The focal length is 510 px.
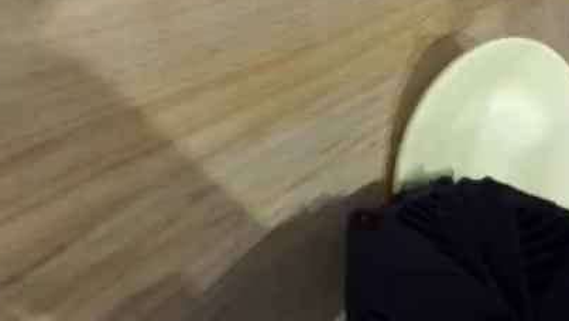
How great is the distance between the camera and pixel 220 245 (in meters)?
0.14

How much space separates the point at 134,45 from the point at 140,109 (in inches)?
0.54

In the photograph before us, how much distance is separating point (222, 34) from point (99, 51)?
3.2 centimetres

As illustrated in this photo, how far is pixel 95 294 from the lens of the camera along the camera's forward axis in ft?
0.38

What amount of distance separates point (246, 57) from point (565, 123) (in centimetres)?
15.4

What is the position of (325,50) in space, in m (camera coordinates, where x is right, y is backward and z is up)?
(0.013, -0.159, 0.034)

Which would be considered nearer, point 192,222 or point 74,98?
point 74,98

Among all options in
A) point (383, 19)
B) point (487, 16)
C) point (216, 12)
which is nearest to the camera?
point (216, 12)

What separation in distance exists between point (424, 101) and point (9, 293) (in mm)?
146

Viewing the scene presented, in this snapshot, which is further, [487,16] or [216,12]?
[487,16]

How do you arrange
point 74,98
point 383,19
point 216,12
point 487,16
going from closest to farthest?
1. point 74,98
2. point 216,12
3. point 383,19
4. point 487,16

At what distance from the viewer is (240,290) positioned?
145 millimetres

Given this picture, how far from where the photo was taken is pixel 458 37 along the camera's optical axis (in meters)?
0.21

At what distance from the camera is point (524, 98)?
0.21 metres

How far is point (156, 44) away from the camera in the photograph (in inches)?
4.67

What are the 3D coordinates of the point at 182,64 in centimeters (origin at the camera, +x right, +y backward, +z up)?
(-2.4, -12.4, 2.3)

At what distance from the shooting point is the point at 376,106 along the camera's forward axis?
18.1 cm

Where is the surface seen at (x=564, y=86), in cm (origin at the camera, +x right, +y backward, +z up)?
(11.9, -20.8, 3.1)

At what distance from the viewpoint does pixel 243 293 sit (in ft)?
0.48

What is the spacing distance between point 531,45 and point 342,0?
88mm

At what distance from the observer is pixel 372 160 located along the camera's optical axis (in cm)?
18.5

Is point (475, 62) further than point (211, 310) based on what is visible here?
Yes

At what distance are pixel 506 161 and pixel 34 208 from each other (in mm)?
177
